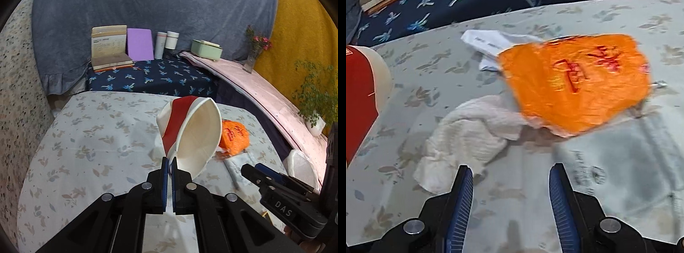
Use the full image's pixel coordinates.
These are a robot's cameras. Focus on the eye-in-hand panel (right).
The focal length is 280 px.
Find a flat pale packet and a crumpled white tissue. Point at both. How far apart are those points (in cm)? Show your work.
Flat pale packet: at (626, 163), depth ≈ 19.3 cm
Crumpled white tissue: at (464, 141), depth ≈ 21.2 cm
Gap across the image ≈ 12.3 cm
Depth gap = 21.2 - 19.3 = 1.9 cm
Straight-line distance = √(gap across the image² + depth gap²) = √(12.3² + 1.9²) = 12.4 cm
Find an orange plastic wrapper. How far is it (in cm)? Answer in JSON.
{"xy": [576, 82], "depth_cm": 22.4}
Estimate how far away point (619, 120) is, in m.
0.220
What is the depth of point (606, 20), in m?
0.316
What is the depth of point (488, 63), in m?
0.306
